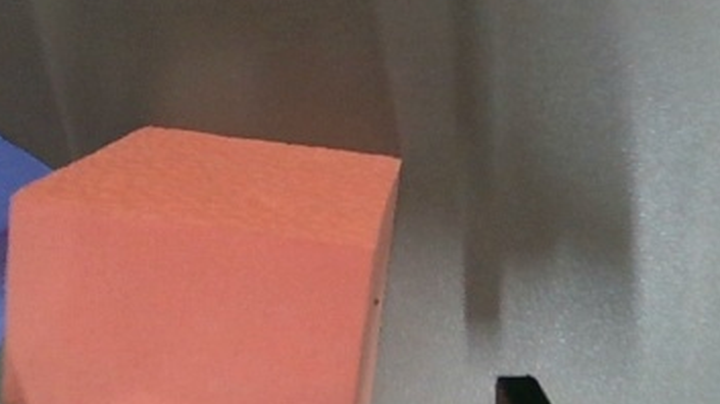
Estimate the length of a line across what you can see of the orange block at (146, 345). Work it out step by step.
Real size ≈ 5.8 cm
Opposite edges: (6, 325), (365, 377)
Apparent size = √((365 - 6)² + (377 - 325)²) = 363 px
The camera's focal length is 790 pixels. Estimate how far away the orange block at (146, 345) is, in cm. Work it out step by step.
Distance = focal length · real size / apparent size = 790 · 5.8 / 363 = 12.6 cm
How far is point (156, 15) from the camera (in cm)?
17.3
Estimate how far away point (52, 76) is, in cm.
18.0
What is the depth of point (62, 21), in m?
0.18
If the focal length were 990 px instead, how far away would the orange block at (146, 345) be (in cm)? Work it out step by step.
Distance = focal length · real size / apparent size = 990 · 5.8 / 363 = 15.8 cm
